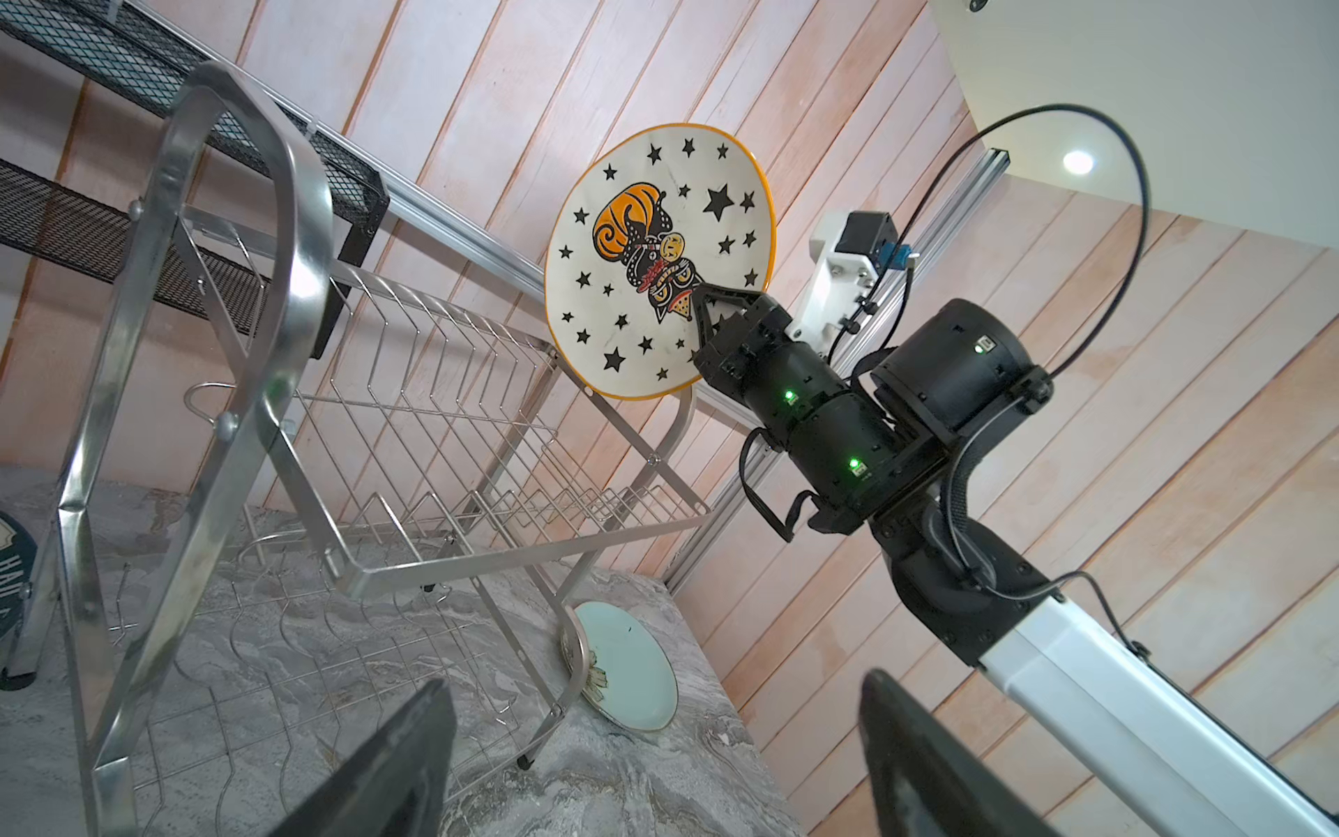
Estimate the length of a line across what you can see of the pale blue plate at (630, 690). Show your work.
Actual span: about 16.4 cm
Opposite edges: (622, 610), (634, 729)
Span in the image = sqrt((634 - 622)^2 + (729 - 610)^2) = 120 px
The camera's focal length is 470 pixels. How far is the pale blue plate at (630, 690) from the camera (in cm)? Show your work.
Distance = focal length * actual span / span in the image = 470 * 16.4 / 120 = 64.2 cm
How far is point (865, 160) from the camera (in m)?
0.723
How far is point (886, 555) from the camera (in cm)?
24.8
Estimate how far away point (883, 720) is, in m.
0.083
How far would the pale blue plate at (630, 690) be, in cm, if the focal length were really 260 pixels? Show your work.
Distance = focal length * actual span / span in the image = 260 * 16.4 / 120 = 35.5 cm
